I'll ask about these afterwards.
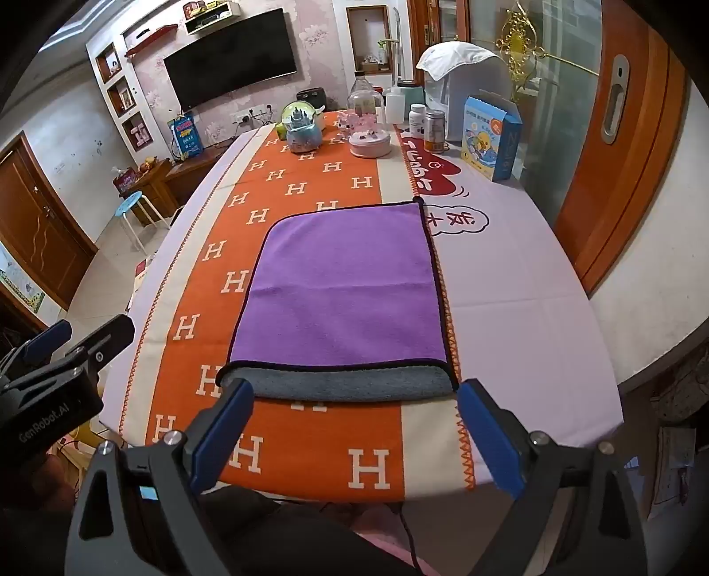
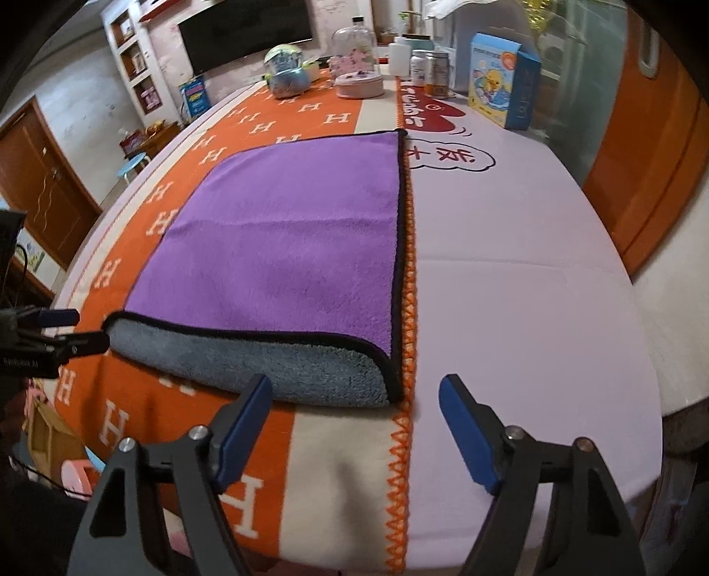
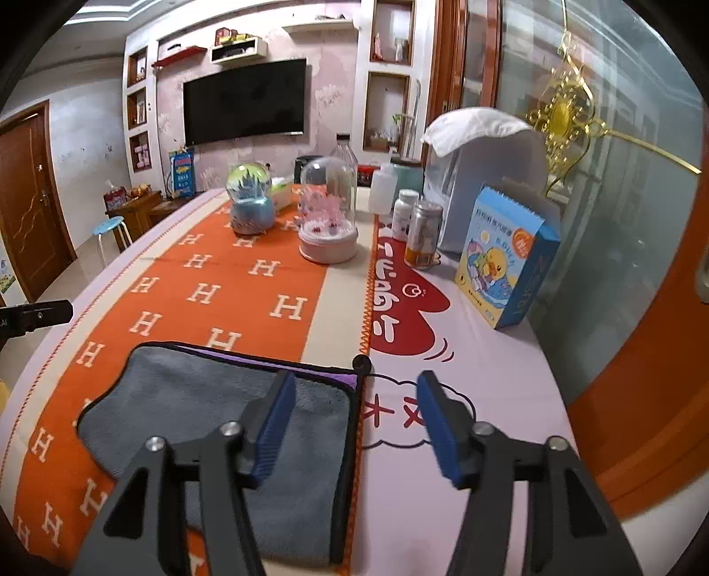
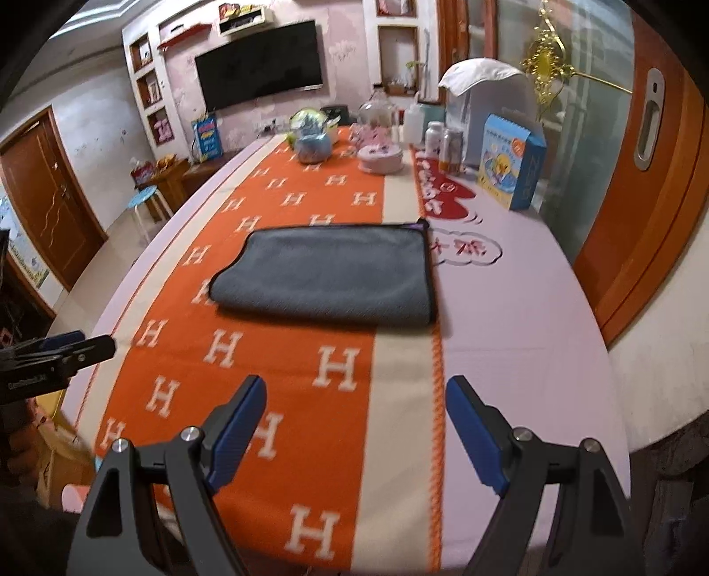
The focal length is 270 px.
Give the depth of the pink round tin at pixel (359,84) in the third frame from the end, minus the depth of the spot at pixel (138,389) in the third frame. 19.3cm
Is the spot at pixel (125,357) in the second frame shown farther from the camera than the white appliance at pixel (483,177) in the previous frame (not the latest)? no
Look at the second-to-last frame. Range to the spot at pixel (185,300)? 36.6cm
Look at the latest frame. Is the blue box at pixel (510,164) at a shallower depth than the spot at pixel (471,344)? no
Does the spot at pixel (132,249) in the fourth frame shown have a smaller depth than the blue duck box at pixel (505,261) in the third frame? no
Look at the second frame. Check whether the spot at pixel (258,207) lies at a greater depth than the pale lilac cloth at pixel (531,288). yes
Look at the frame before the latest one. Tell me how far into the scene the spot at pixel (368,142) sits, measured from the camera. 175.8cm
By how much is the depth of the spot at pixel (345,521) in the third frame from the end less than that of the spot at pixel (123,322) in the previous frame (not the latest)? 19.1cm
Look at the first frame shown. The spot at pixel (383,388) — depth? 29.1cm
